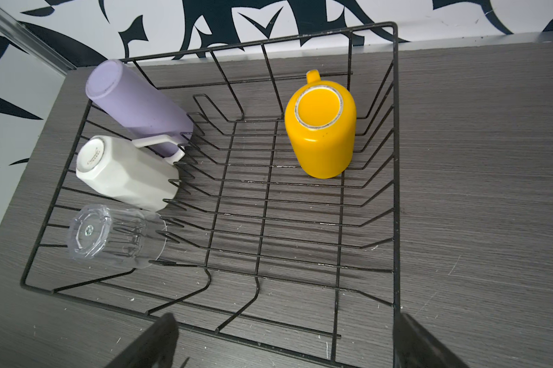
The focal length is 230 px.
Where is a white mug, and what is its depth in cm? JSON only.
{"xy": [121, 169], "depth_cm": 28.9}
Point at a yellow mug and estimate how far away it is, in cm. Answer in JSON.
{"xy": [320, 110], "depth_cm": 24.7}
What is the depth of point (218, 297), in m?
0.34
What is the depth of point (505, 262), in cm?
27.4
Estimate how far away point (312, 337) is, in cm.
29.9
